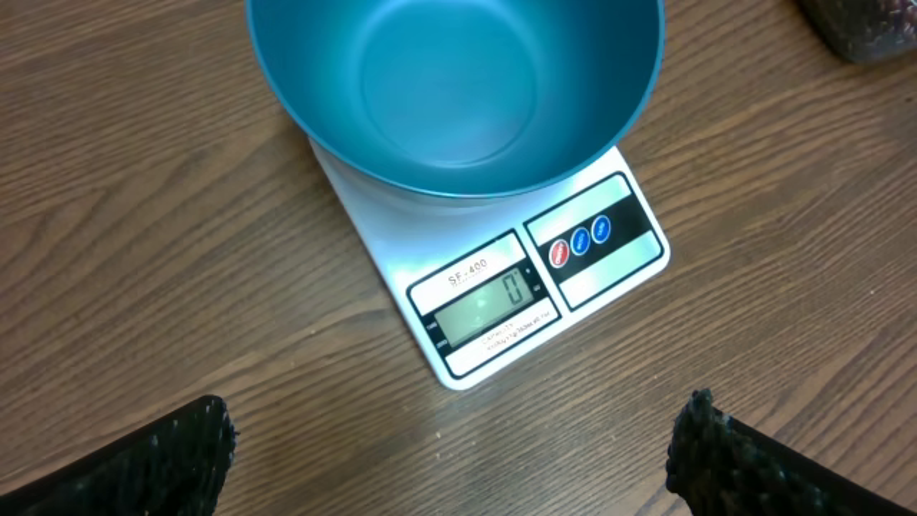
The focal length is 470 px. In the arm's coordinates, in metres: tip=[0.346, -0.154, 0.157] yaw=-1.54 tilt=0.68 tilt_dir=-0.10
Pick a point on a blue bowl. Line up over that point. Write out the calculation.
Blue bowl: pixel (466, 98)
Spot straight below the gripper: (427, 383)
Error right in the picture ~ 0.015 m
Error up in the picture ~ 0.147 m
Picture right, in the arm's axes = (cos(yaw), sin(yaw)) = (cos(-1.54), sin(-1.54)) = (0.031, -1.000)
Picture up, in the arm's axes = (-sin(yaw), cos(yaw)) = (1.000, 0.031)
Move = error right * picture right + error up * picture up = 0.015 * (0.031, -1.000) + 0.147 * (1.000, 0.031) = (0.147, -0.010) m
Target = tip + move = (0.346, -0.154) + (0.147, -0.010) = (0.493, -0.164) m
Distance to move = sqrt(0.147**2 + (-0.010)**2) = 0.147 m
Lined up before moving (within 0.02 m)? 0.147 >= 0.02, so no
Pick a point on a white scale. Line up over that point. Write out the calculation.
White scale: pixel (502, 270)
Spot straight below the gripper: (427, 383)
Error right in the picture ~ 0.038 m
Error up in the picture ~ 0.060 m
Picture right, in the arm's axes = (cos(yaw), sin(yaw)) = (cos(-1.54), sin(-1.54)) = (0.031, -1.000)
Picture up, in the arm's axes = (-sin(yaw), cos(yaw)) = (1.000, 0.031)
Move = error right * picture right + error up * picture up = 0.038 * (0.031, -1.000) + 0.060 * (1.000, 0.031) = (0.061, -0.036) m
Target = tip + move = (0.346, -0.154) + (0.061, -0.036) = (0.407, -0.190) m
Distance to move = sqrt(0.061**2 + (-0.036)**2) = 0.071 m
Lined up before moving (within 0.02 m)? 0.071 >= 0.02, so no
